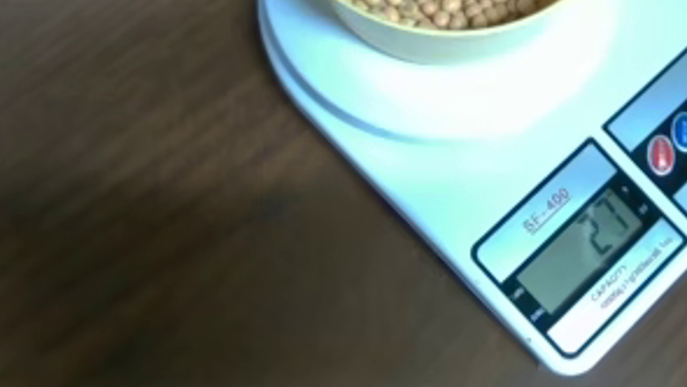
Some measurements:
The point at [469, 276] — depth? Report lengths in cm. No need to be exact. Approximately 27 centimeters.
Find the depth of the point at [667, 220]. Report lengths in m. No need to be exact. The depth is 0.28 meters.
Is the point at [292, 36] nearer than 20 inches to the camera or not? Yes
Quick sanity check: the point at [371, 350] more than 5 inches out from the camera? Yes
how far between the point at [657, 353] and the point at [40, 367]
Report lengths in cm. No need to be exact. Approximately 23 centimeters.
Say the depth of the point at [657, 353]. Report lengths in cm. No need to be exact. The point at [657, 353] sits about 27 centimeters away.
